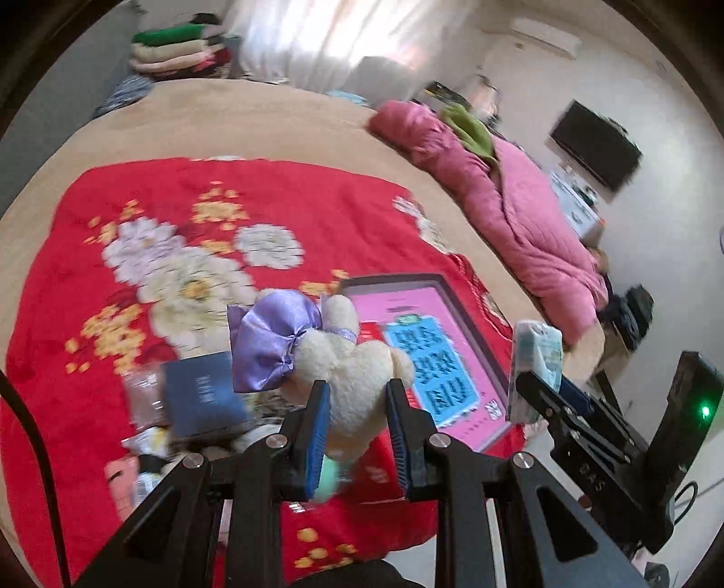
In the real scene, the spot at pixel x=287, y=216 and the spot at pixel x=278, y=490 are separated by 48.6 centimeters, point to point.
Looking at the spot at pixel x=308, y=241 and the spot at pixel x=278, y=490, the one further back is the spot at pixel x=308, y=241.
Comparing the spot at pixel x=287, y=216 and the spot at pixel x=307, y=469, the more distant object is the spot at pixel x=287, y=216.
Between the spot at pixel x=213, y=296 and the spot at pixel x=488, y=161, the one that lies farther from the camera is the spot at pixel x=488, y=161.
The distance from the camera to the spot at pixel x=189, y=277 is 32.8 centimeters.
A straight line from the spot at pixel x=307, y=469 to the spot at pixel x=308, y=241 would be 43.5 centimeters long.
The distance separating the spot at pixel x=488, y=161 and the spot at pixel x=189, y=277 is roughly 108.3 centimeters.
